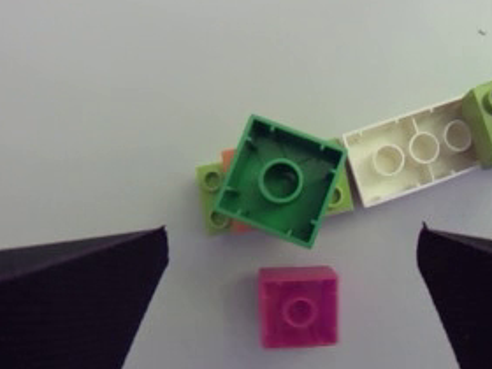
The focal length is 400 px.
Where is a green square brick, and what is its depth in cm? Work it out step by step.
Position in the image: (276, 180)
Opposite edges: (266, 230), (300, 132)
Size in the image = √((300 - 266)² + (230 - 132)²) = 104 px
Physical size ≈ 3.2 cm
Depth = focal length × physical size / size in the image = 400 × 3.2 / 104 = 12.3 cm
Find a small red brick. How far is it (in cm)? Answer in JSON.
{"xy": [299, 308], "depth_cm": 15.1}
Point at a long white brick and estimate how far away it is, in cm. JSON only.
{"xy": [413, 153], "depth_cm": 16.0}
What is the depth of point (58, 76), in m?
0.214
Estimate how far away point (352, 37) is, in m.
0.193
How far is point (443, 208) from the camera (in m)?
0.172
